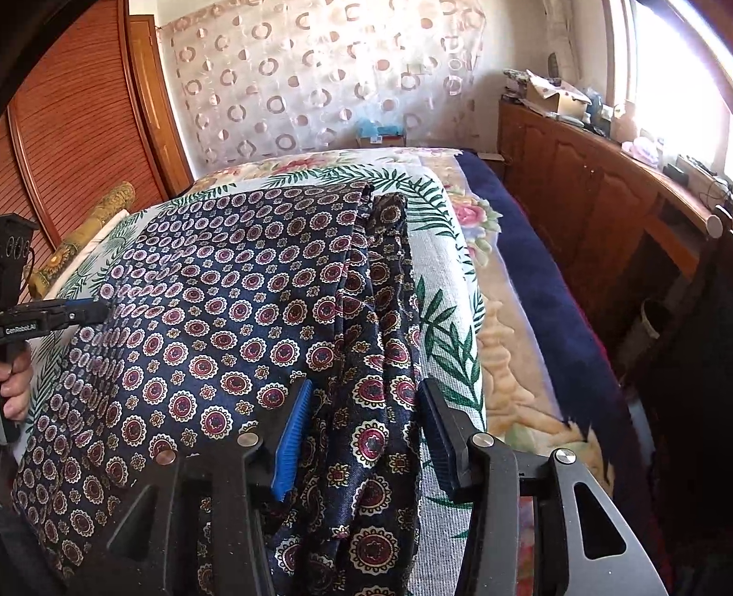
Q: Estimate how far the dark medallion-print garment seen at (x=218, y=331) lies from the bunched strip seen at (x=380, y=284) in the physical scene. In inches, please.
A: 3.5 inches
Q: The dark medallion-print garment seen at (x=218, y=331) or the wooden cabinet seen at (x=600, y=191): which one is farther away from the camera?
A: The wooden cabinet
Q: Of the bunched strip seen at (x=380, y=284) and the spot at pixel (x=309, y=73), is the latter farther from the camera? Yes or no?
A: Yes
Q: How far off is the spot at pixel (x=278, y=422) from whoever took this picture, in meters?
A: 0.083 meters
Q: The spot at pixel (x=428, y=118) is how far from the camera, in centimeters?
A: 157.4 centimeters
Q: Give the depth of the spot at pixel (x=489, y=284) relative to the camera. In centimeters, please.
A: 51.6 centimeters
